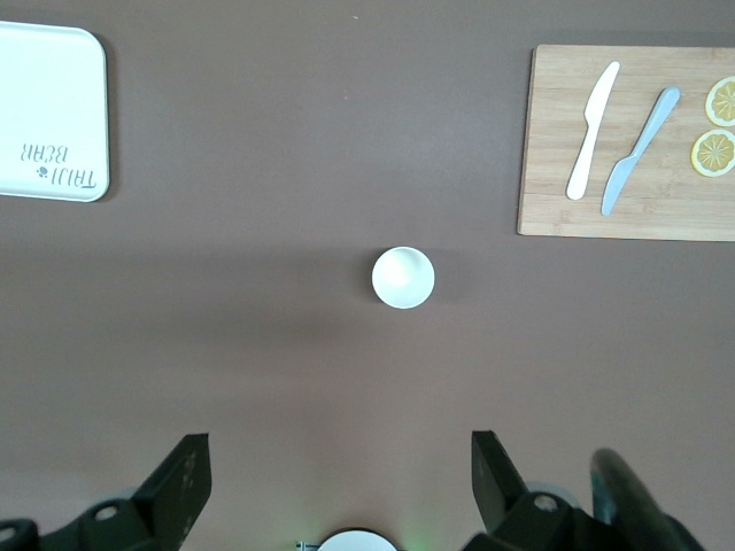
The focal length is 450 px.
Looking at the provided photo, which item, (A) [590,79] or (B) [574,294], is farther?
(B) [574,294]

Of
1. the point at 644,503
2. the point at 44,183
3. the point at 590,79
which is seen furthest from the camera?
the point at 44,183

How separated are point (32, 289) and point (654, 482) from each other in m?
0.972

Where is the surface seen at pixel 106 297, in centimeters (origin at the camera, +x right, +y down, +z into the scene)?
(-38.3, 3.0, 64.0)

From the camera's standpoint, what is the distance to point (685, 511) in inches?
26.78

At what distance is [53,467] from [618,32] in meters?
1.027

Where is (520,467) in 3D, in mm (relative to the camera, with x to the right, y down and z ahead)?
(229, 291, 673)

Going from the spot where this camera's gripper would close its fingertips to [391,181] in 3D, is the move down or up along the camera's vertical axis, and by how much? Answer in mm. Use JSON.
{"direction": "up", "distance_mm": 188}

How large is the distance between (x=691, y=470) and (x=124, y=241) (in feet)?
2.963

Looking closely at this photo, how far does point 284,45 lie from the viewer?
0.570 meters

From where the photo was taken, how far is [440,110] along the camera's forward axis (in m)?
0.580

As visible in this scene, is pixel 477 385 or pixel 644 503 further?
pixel 477 385

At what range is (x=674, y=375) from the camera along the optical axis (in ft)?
2.097

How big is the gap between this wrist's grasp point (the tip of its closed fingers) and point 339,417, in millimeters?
525

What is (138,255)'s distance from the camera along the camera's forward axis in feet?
2.058

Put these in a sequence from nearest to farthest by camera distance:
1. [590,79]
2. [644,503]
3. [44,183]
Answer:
1. [644,503]
2. [590,79]
3. [44,183]

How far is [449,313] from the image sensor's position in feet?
2.073

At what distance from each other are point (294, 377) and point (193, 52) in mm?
464

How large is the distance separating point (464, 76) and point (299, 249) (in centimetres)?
31.7

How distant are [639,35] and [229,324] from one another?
66.6cm

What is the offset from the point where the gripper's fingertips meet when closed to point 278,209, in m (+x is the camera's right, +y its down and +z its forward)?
(-0.115, -0.153, 0.447)

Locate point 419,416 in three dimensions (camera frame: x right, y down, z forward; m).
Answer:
(0.074, 0.207, 0.662)

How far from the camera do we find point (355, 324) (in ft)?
2.095

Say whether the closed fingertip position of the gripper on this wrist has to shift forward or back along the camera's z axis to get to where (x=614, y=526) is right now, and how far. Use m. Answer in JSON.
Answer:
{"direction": "back", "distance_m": 0.067}

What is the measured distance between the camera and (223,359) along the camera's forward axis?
65.4cm

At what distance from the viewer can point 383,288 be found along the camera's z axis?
56.6 centimetres
